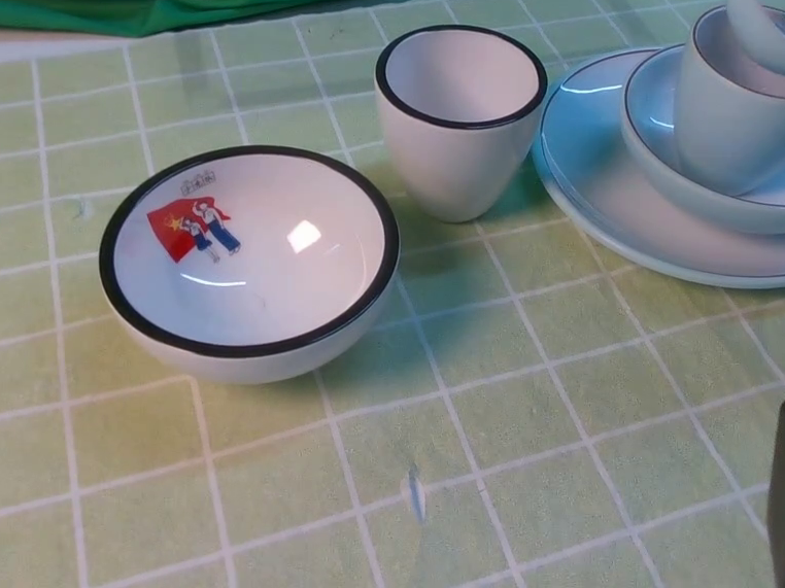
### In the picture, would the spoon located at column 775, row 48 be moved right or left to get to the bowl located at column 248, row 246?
left

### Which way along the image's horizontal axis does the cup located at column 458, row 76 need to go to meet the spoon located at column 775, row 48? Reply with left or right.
right

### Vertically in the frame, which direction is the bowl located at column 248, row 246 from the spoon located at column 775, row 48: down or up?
down

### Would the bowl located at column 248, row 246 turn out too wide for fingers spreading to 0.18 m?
no

